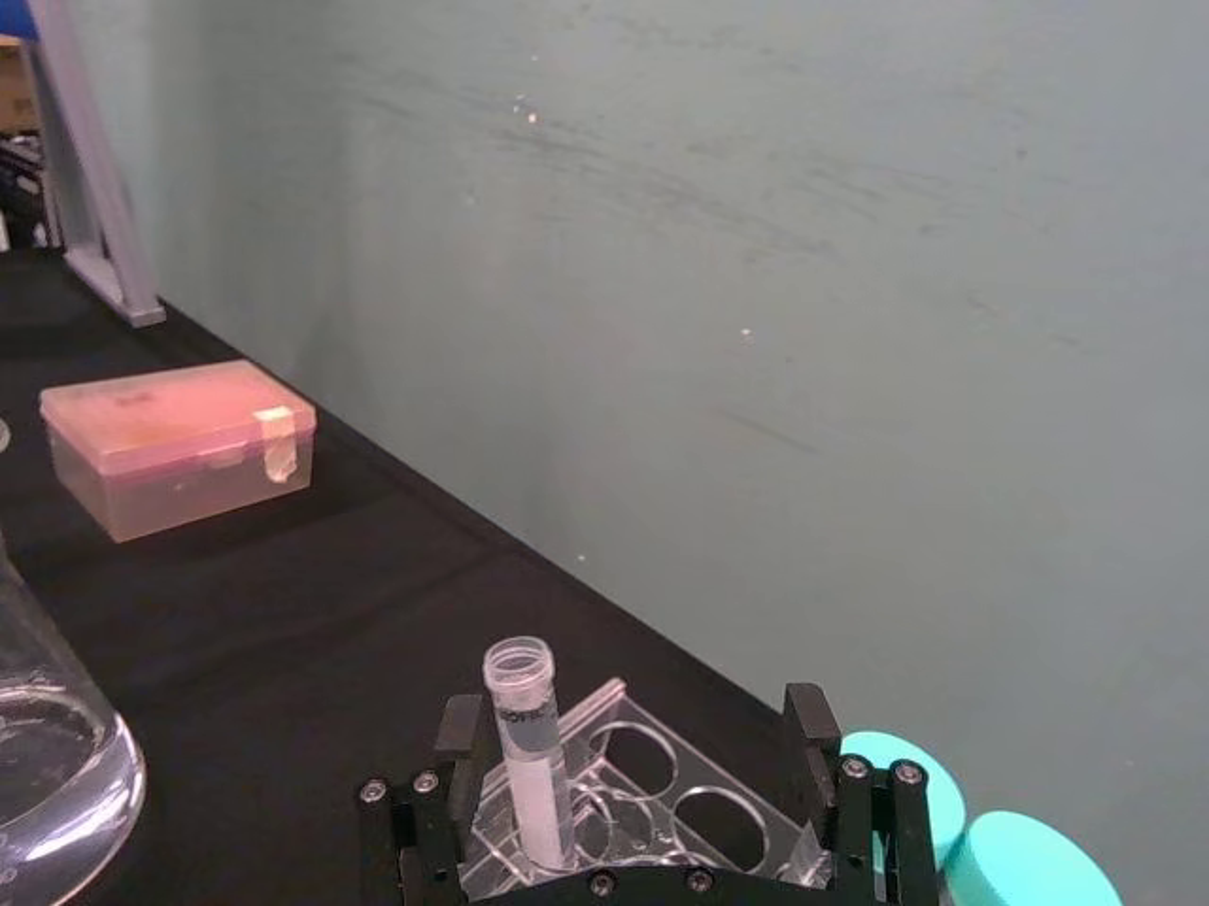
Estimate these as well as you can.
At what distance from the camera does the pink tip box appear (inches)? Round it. 15
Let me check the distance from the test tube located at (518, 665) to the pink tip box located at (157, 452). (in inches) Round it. 11
